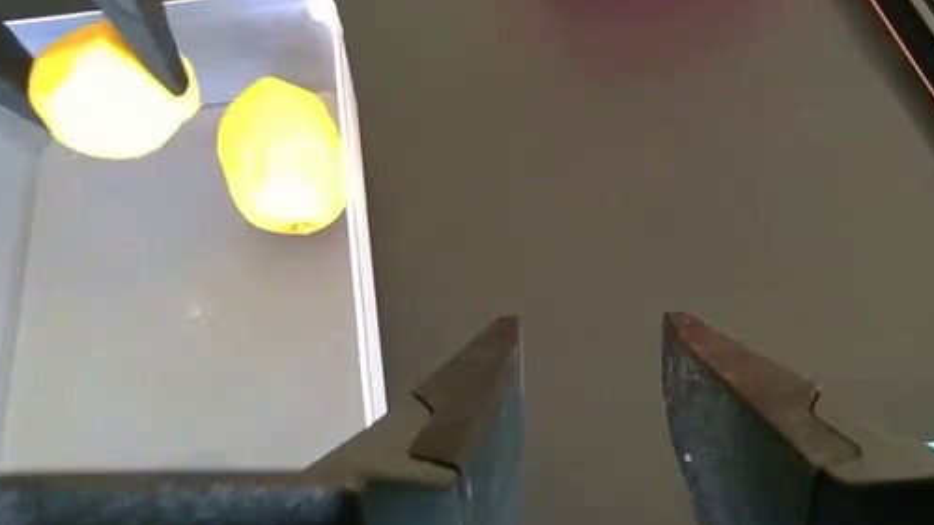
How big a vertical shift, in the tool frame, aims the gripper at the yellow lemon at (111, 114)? up: 0.021m
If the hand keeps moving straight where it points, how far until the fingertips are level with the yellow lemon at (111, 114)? approx. 0.139m
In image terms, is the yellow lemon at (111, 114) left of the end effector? yes
